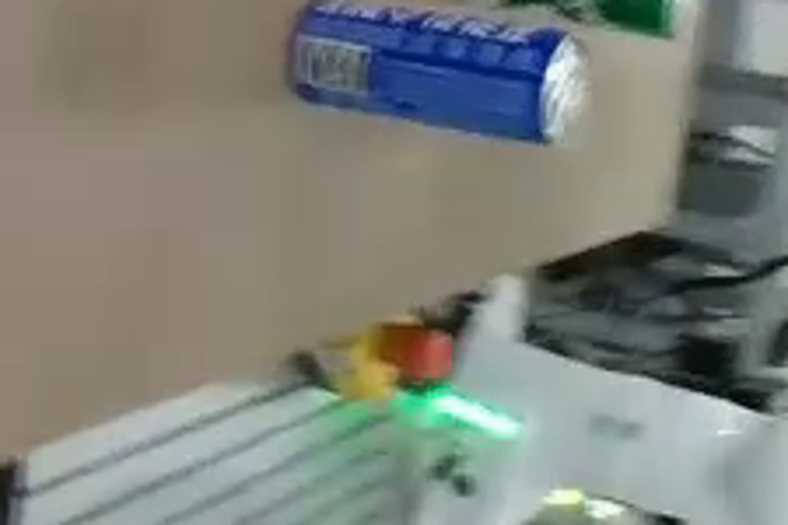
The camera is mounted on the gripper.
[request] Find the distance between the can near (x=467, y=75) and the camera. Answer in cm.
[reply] About 54.2 centimetres
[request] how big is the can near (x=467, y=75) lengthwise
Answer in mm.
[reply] About 136 millimetres
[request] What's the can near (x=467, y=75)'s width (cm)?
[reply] About 5.2 centimetres
